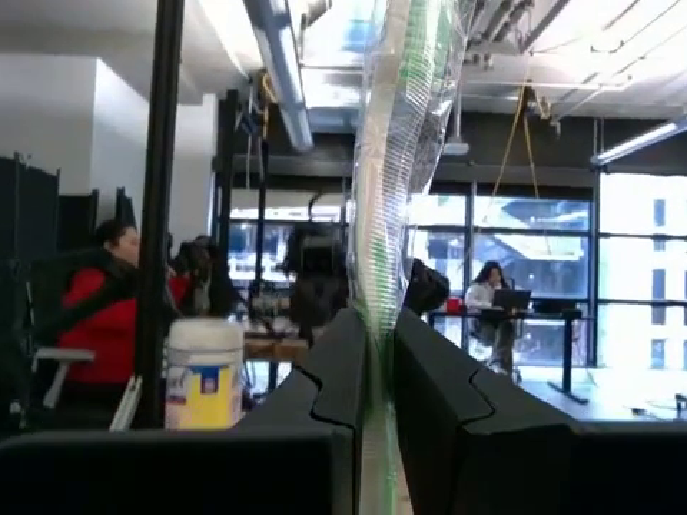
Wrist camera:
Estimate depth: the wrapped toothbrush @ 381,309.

0.096m

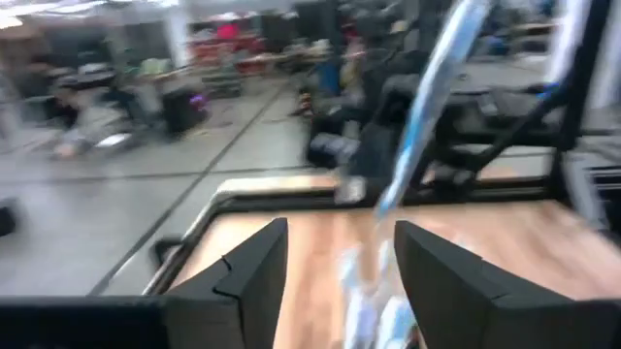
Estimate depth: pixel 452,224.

0.605m

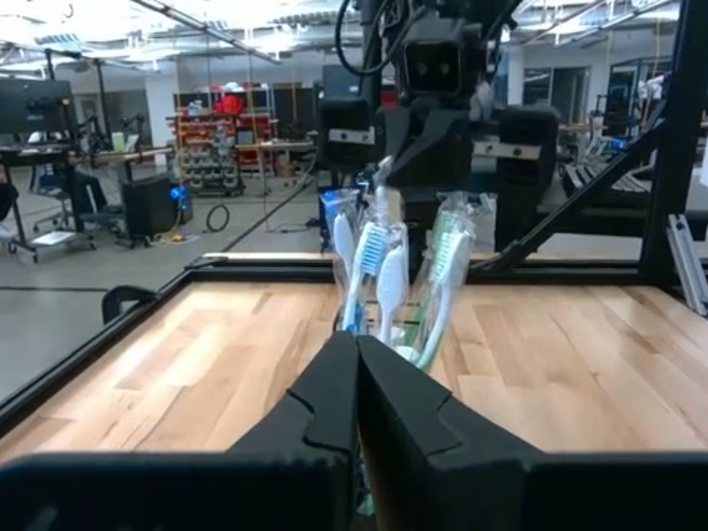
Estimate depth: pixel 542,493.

0.038m

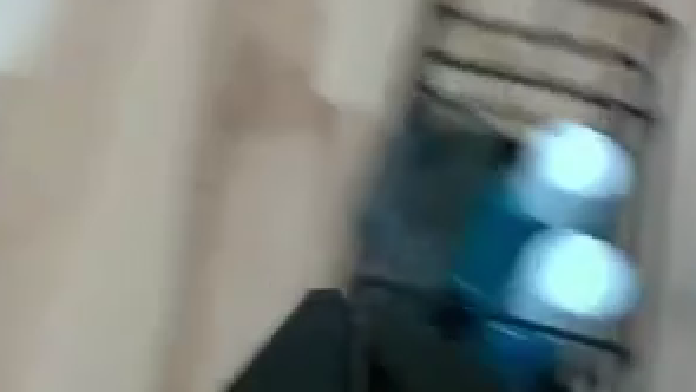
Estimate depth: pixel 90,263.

0.271m

